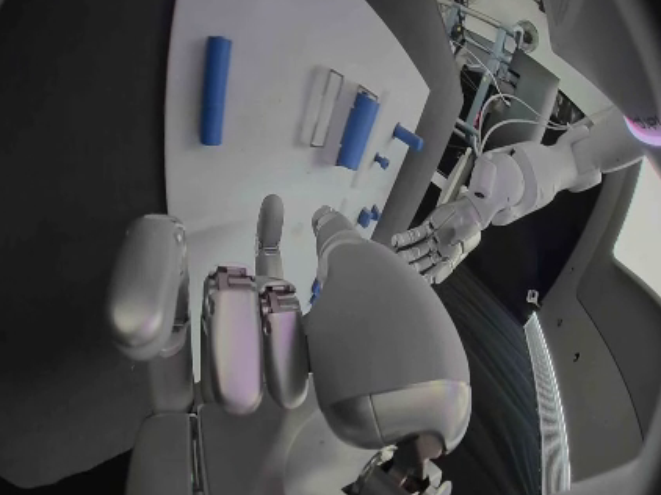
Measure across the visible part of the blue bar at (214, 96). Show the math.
Real size ≈ 5.0 cm
Edges: (210, 145), (219, 36)
Size in the image = √((219 - 210)² + (145 - 36)²) = 109 px
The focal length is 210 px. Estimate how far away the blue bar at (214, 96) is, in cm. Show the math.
Depth = focal length · real size / size in the image = 210 · 5.0 / 109 = 9.6 cm
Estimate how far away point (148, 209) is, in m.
0.115
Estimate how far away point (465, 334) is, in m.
1.440
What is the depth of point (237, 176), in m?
0.152
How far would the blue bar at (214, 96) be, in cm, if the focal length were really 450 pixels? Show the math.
Depth = focal length · real size / size in the image = 450 · 5.0 / 109 = 20.6 cm
